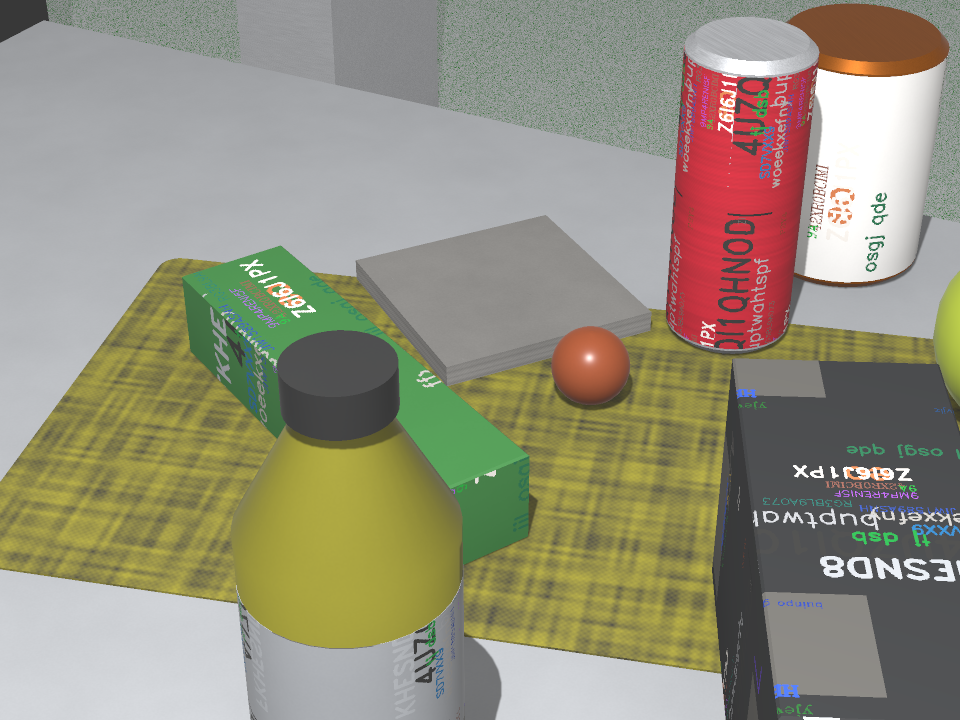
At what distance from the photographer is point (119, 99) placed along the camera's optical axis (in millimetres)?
939

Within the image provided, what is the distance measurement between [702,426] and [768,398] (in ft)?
0.477

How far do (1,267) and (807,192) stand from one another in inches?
14.61

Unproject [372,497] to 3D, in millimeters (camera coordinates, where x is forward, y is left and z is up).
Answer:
(418, 27, -34)

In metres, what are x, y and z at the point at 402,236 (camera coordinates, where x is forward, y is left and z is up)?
(0.808, 0.037, 0.059)

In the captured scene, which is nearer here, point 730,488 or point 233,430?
point 730,488

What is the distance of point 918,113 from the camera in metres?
0.723

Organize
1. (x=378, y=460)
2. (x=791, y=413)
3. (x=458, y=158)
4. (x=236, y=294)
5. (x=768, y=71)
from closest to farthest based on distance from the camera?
1. (x=378, y=460)
2. (x=791, y=413)
3. (x=768, y=71)
4. (x=236, y=294)
5. (x=458, y=158)

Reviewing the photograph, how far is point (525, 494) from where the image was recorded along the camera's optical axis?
0.605m

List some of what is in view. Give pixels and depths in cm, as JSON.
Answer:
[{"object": "can", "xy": [868, 141], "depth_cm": 72.3}, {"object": "tile", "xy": [497, 297], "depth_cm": 74.1}]

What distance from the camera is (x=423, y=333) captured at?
716 mm

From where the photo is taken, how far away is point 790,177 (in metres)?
0.676

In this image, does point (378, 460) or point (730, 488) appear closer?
point (378, 460)

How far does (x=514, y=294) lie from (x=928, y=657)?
0.342 m

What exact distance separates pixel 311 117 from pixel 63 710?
0.449 meters

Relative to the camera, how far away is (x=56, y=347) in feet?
2.386

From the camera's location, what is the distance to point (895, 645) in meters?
0.437

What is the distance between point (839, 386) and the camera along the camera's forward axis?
53.7 cm
